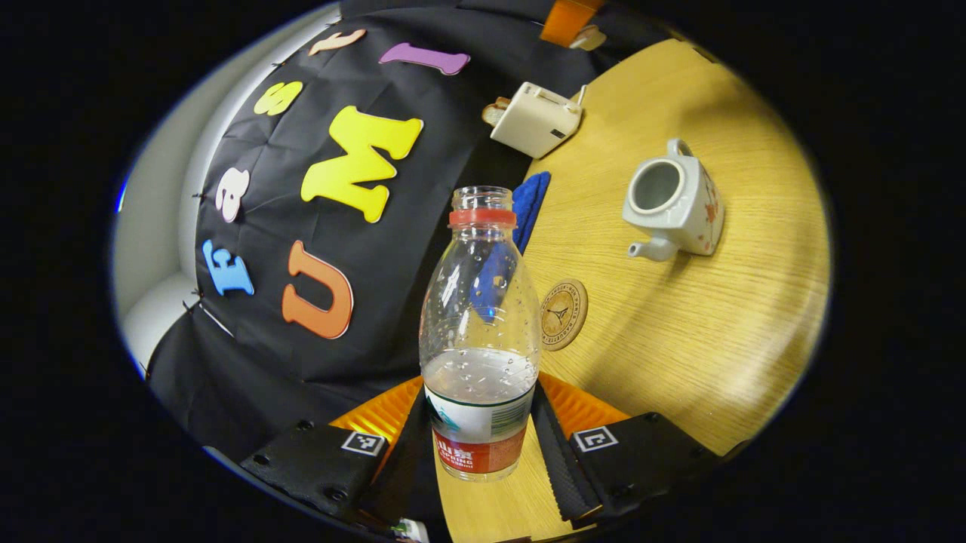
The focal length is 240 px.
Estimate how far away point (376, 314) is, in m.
0.588
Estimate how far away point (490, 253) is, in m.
0.100
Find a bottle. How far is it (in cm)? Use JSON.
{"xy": [481, 306], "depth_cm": 9.5}
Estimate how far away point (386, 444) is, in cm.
6.5
